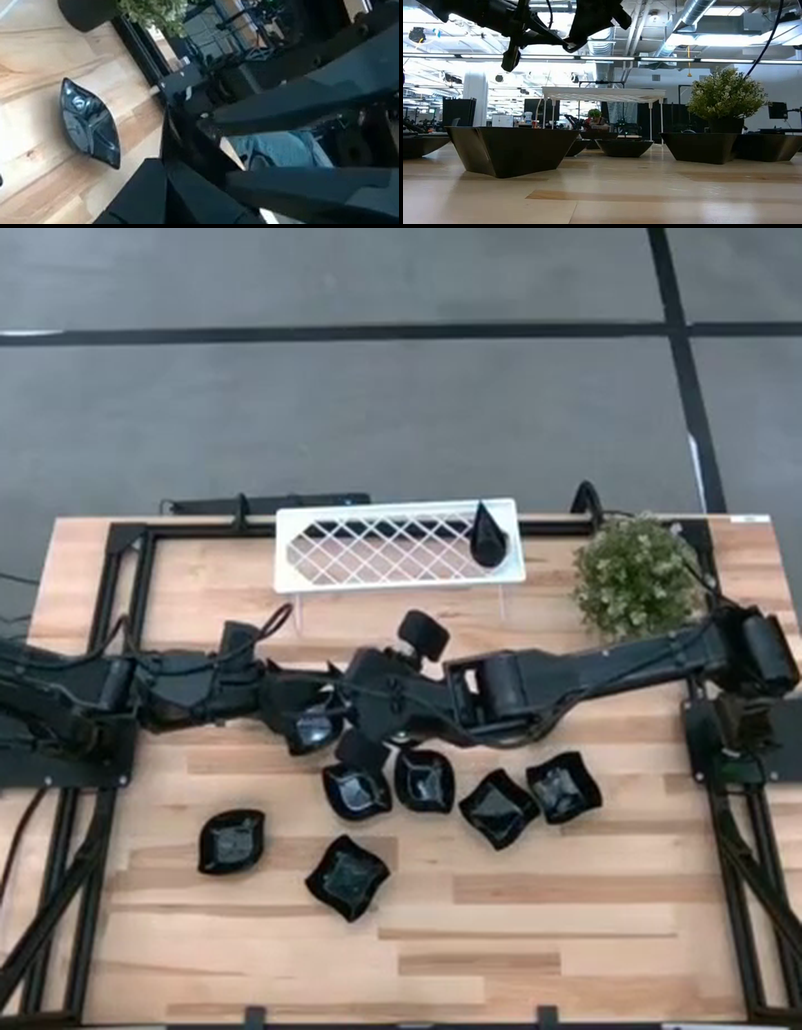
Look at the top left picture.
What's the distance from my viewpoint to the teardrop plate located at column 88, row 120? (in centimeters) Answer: Approximately 43.7 centimeters.
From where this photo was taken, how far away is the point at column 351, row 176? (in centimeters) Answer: Approximately 14.3 centimeters.
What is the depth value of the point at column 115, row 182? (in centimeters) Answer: Approximately 46.6 centimeters.
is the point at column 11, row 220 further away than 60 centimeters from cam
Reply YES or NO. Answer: NO.
